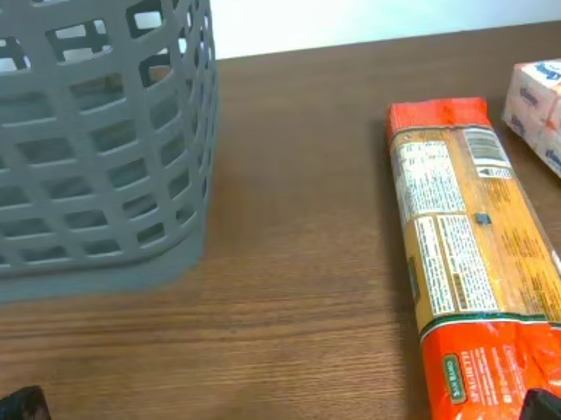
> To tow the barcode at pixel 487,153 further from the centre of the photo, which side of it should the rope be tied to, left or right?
right
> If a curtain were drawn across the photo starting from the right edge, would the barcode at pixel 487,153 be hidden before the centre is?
yes
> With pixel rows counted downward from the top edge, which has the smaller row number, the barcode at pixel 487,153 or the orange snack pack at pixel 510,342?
the barcode
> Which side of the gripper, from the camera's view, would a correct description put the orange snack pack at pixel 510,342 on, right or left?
right
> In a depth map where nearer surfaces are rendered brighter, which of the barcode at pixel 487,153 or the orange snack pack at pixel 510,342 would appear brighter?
the orange snack pack
